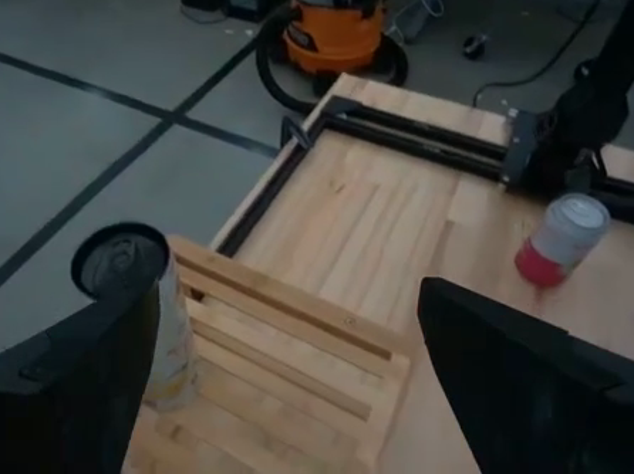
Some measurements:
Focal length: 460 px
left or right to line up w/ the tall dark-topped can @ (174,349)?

left

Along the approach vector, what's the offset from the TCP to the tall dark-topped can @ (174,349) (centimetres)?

15.0 centimetres

